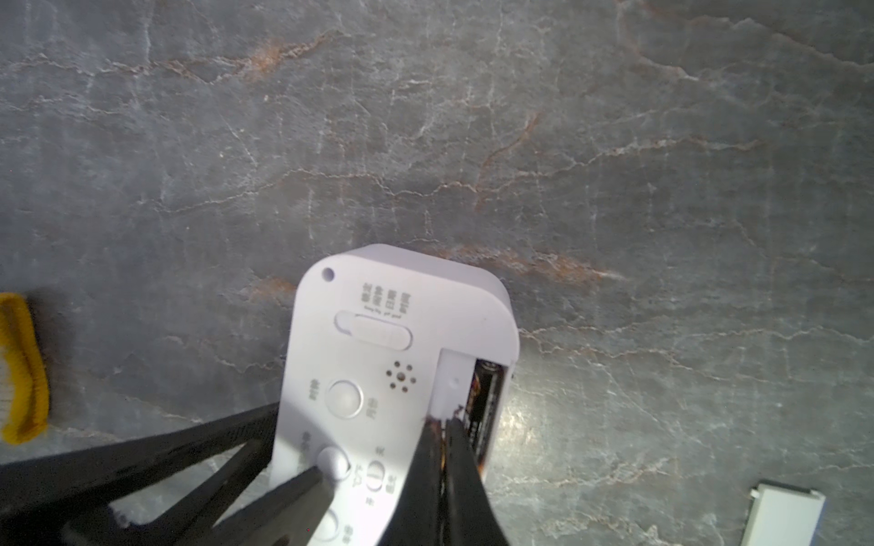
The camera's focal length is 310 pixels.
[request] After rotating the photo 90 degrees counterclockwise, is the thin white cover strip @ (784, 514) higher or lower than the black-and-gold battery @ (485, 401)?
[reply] Higher.
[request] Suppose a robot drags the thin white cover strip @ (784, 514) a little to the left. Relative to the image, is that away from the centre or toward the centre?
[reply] Toward the centre.
